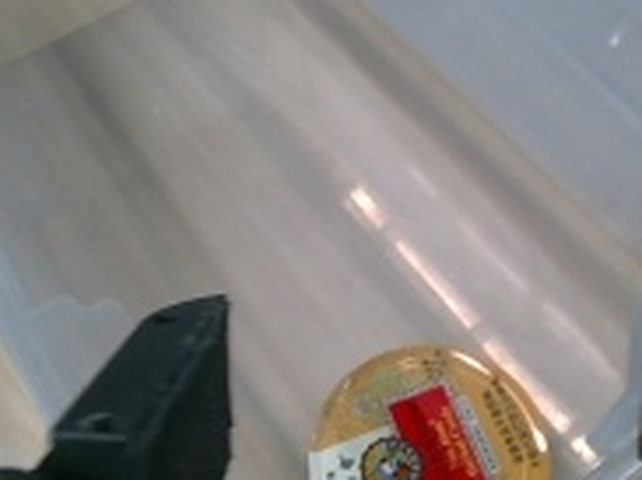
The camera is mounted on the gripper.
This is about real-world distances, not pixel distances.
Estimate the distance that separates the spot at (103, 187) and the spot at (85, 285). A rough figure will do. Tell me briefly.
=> About 2 inches apart.
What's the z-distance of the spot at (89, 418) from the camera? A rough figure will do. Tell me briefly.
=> It's about 3 inches away.
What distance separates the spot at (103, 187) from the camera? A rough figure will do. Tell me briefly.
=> The camera is 13 inches from the spot at (103, 187).
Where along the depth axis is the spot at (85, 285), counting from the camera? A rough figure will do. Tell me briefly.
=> About 12 inches.
